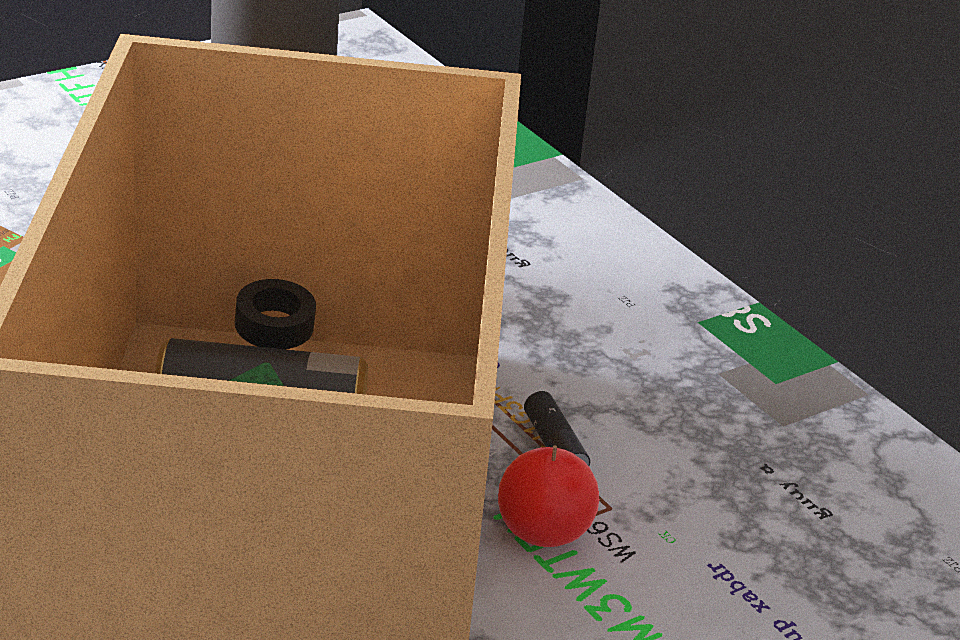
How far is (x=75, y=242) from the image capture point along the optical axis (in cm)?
117.0

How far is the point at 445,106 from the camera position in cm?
130.0

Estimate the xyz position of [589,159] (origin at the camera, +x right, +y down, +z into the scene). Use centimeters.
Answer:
(16.7, -24.4, 305.0)

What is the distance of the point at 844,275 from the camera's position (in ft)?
9.279

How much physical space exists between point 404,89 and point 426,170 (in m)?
0.061

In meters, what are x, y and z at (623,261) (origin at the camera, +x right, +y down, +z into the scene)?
(0.110, -0.045, 1.537)

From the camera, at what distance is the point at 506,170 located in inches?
46.70

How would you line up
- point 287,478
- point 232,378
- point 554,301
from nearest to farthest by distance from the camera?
point 287,478, point 232,378, point 554,301

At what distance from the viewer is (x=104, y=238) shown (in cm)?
125.8

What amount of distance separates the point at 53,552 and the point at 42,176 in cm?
59.3

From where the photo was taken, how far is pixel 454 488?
1.002 meters

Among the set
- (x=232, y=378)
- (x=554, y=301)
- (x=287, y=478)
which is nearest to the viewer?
(x=287, y=478)

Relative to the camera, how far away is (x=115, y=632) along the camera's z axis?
106.7cm

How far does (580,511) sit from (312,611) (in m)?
0.224

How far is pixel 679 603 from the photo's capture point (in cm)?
121.0

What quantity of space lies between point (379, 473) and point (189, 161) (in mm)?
406

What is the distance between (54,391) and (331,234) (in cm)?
40.1

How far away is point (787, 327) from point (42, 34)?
2056mm

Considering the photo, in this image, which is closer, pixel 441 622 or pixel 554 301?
pixel 441 622

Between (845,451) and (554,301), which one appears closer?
(845,451)

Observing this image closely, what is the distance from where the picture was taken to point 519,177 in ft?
5.358

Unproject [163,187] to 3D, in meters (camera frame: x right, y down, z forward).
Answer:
(-0.212, -0.089, 1.344)

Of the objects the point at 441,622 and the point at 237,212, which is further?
the point at 237,212
